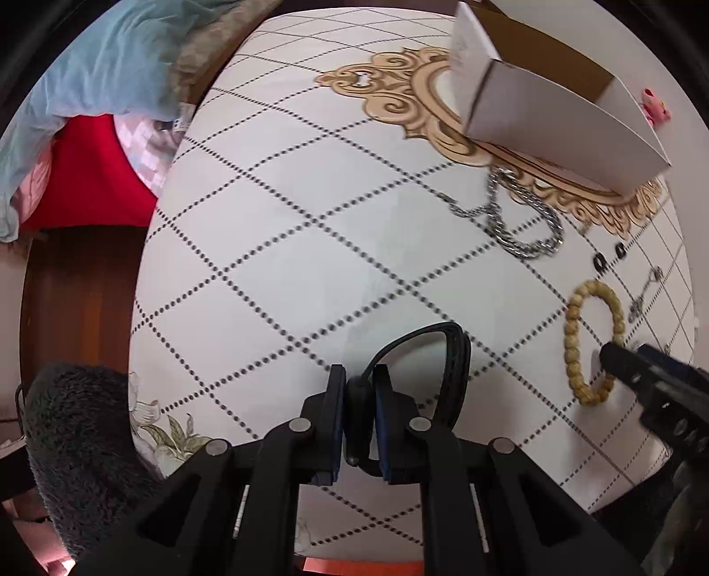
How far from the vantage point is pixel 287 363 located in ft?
0.440

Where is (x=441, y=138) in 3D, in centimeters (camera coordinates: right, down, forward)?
(5.7, -11.0, 15.3)

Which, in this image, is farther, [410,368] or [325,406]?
[410,368]

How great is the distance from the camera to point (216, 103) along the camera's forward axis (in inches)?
6.61

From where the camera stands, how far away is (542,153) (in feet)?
0.471

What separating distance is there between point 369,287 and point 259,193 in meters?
0.089

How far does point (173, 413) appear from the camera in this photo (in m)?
0.131

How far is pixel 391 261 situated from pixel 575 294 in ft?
0.409

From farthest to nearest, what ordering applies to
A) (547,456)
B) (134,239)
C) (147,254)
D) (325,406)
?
(134,239)
(147,254)
(547,456)
(325,406)

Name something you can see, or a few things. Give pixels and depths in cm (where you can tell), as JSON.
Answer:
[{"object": "table", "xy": [274, 265], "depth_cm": 14.2}, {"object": "black band", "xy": [448, 355]}]

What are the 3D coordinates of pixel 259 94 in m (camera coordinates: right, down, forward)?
(-0.081, -0.172, 0.167)

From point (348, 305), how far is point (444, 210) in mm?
78

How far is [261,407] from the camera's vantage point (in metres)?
0.131

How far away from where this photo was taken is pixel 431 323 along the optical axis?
13.5 centimetres

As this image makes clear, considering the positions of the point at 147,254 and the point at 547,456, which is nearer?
the point at 547,456

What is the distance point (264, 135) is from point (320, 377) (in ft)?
0.538

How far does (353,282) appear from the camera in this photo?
0.458 ft

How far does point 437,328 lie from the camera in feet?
0.426
